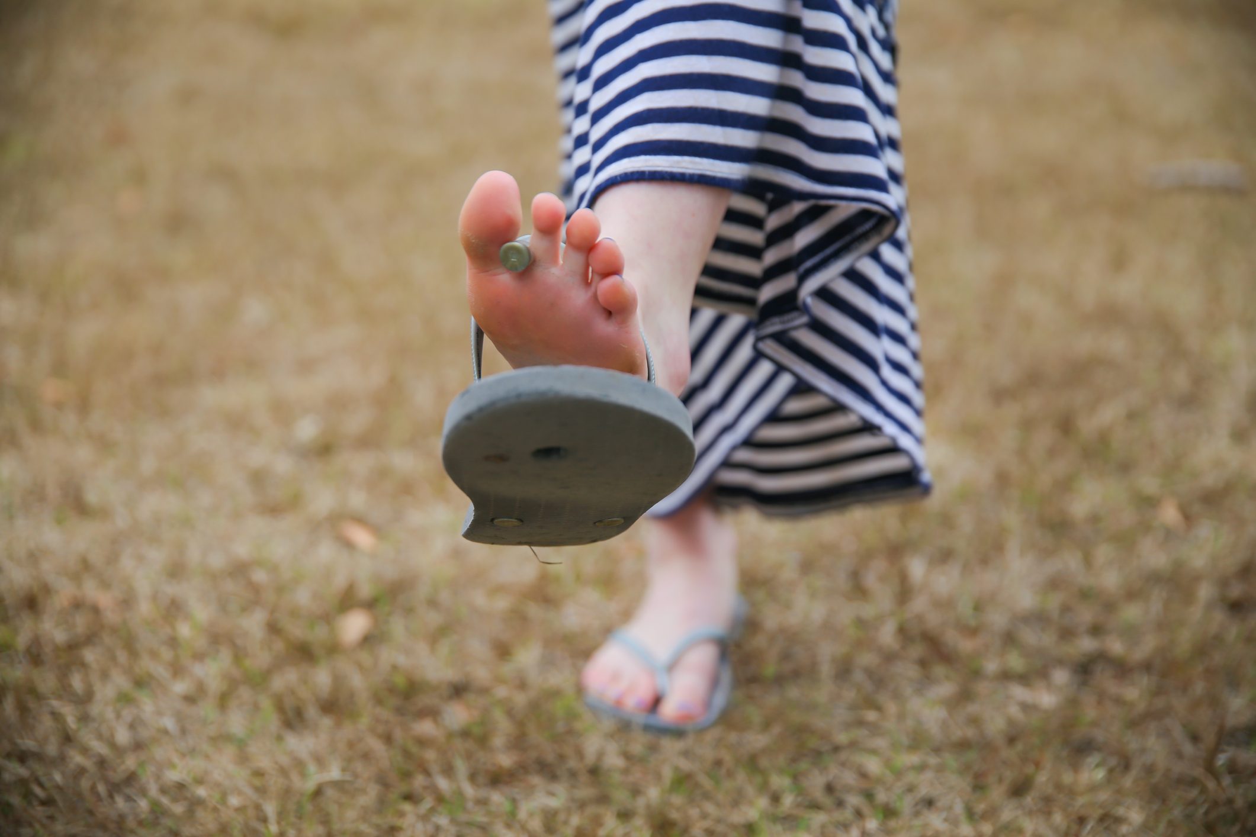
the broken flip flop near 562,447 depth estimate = 43.8 centimeters
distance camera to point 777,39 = 51.5 centimeters
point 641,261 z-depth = 49.8 centimeters
